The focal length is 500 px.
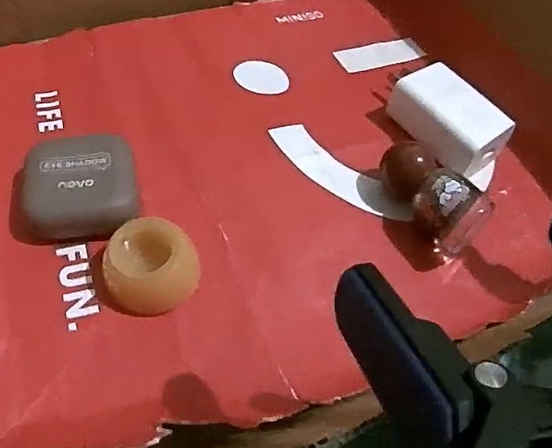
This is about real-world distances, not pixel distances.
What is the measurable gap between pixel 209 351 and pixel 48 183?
3.65 inches

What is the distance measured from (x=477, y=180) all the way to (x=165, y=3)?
219mm

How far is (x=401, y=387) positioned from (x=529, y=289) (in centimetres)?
15.3

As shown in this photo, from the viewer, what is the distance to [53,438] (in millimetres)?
141

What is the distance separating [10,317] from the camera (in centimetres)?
16.7

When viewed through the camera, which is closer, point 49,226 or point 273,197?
point 49,226

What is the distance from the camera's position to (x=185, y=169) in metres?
0.224

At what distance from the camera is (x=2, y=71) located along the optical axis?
0.247 meters

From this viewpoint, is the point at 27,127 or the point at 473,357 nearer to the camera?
the point at 473,357

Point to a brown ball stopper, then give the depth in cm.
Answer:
(406, 165), 21.8 cm

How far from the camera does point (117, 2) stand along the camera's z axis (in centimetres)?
27.5

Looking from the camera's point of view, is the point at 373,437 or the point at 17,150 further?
the point at 17,150

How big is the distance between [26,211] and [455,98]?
0.700 feet

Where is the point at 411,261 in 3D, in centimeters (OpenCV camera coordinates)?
(6.0, 1.8, 21.4)

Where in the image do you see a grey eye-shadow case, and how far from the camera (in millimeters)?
(76, 183), 188 millimeters

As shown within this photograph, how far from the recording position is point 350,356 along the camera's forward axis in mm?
184

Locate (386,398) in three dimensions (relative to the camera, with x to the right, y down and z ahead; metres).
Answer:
(0.025, 0.037, 0.099)

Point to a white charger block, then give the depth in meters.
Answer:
(449, 115), 0.237 meters

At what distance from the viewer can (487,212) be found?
0.669 feet

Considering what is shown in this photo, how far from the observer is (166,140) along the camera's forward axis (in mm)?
234
